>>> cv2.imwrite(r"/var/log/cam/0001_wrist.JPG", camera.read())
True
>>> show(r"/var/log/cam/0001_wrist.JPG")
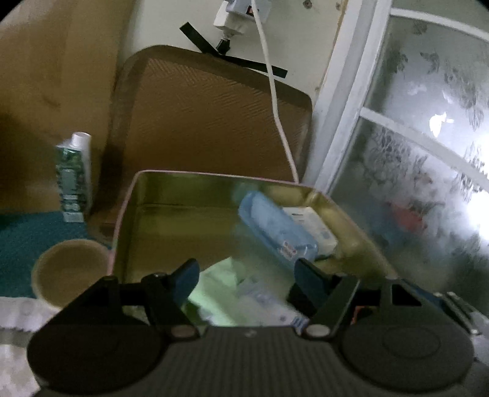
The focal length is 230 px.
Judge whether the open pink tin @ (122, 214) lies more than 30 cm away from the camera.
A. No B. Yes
A
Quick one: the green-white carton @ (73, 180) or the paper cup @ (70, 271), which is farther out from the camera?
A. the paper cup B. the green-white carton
B
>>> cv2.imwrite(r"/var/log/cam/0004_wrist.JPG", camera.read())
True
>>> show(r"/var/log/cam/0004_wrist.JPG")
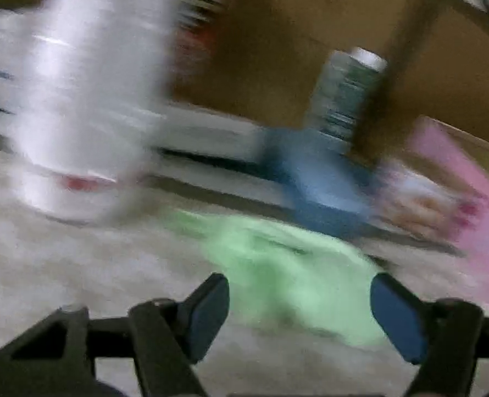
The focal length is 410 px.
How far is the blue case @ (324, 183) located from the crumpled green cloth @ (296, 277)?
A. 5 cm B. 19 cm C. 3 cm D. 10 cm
D
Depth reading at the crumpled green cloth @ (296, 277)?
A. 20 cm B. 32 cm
A
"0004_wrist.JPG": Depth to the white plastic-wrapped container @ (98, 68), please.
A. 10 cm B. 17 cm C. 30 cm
B
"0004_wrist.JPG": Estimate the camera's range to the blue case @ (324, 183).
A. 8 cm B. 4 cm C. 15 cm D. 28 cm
D
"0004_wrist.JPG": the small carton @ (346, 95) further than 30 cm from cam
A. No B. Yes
B
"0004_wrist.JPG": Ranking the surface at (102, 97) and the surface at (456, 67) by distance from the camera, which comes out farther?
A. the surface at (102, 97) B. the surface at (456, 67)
B
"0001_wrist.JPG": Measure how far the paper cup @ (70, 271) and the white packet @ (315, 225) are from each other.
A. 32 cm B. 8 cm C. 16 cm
A
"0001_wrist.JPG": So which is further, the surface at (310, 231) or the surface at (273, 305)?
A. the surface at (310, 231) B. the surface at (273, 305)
A
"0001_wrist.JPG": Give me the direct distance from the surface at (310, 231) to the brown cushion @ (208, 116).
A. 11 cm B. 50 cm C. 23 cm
C
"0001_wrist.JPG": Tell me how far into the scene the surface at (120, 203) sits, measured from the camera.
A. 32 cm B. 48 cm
A
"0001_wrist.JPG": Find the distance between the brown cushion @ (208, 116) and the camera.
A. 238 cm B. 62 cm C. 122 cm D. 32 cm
D
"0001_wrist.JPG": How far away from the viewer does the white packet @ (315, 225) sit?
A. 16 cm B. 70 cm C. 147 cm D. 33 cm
D
